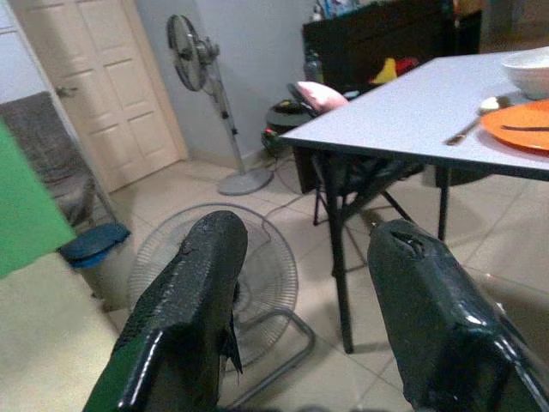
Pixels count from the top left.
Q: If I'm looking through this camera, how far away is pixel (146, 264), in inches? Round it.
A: approximately 34 inches
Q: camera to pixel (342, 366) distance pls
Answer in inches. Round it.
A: approximately 39 inches
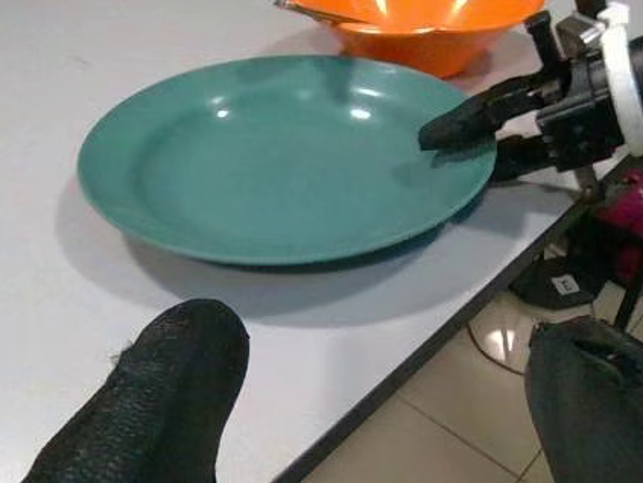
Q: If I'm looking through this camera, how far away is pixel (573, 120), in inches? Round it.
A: approximately 12 inches
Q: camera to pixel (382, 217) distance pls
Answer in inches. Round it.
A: approximately 13 inches
